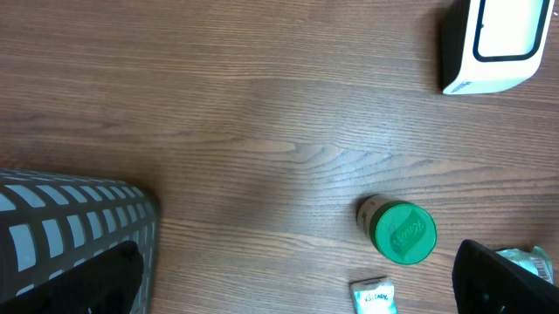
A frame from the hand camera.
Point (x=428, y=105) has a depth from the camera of 15.0 in.
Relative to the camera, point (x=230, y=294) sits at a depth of 15.2 in.
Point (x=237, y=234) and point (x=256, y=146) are 4.9 in apart.
